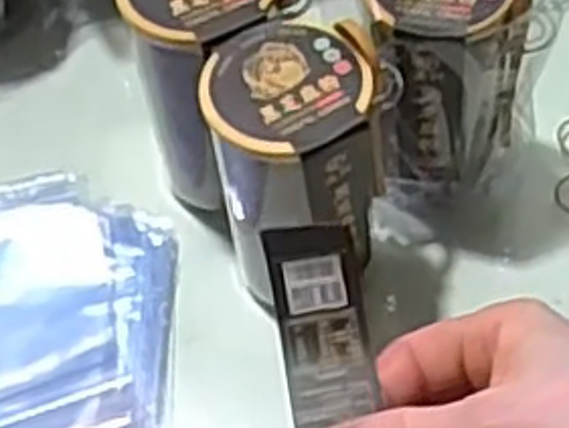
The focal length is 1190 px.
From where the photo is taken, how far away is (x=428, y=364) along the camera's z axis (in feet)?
1.340

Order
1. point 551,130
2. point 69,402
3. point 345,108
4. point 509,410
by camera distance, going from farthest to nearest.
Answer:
point 551,130 > point 69,402 > point 345,108 > point 509,410

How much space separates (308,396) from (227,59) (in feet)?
0.481

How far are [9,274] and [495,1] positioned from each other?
0.834 ft

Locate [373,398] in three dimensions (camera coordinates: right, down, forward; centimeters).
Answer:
(3.0, 6.2, 40.4)

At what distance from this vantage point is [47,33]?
0.652 m

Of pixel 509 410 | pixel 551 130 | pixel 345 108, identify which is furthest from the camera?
pixel 551 130

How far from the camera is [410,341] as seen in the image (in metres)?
0.413

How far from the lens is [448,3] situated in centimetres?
48.6

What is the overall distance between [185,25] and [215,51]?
0.021 metres

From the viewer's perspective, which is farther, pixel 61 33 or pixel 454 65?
pixel 61 33

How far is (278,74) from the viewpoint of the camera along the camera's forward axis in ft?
1.540

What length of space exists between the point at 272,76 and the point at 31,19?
227mm

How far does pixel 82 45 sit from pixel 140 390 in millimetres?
209

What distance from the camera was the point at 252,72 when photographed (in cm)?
47.2

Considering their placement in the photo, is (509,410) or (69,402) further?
(69,402)

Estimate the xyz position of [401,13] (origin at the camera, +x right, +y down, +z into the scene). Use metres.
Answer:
(0.048, -0.082, 0.484)

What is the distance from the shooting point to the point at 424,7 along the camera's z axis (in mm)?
486

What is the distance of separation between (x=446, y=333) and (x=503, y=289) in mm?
163

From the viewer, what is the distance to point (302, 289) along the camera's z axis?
0.409m

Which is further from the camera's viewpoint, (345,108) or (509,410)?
(345,108)

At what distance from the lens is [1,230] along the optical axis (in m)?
0.578

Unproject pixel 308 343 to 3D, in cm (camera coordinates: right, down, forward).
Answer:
(0.8, 4.4, 41.0)
